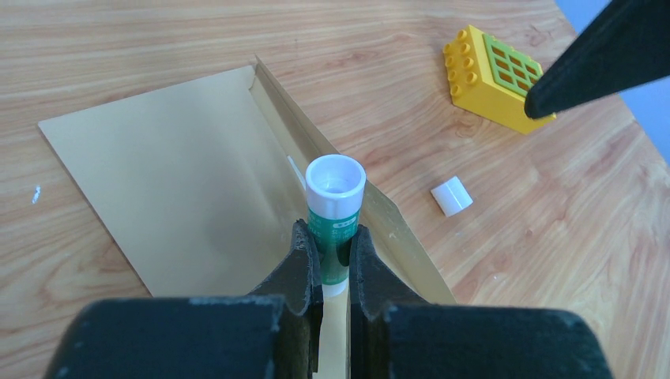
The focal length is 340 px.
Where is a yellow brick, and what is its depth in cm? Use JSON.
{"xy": [494, 75], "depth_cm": 27.2}
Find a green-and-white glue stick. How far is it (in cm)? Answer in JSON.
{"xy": [335, 207], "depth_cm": 10.8}
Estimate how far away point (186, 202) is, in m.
0.154
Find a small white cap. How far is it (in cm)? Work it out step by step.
Pixel: (453, 196)
Edge pixels: (443, 183), (461, 211)
Apparent size = √((461 − 443)² + (211 − 183)²) = 33 px
Actual size ≈ 2.1 cm
Depth = focal length × actual size / apparent size = 340 × 2.1 / 33 = 21.6 cm
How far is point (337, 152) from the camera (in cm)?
20.8
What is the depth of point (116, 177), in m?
0.144
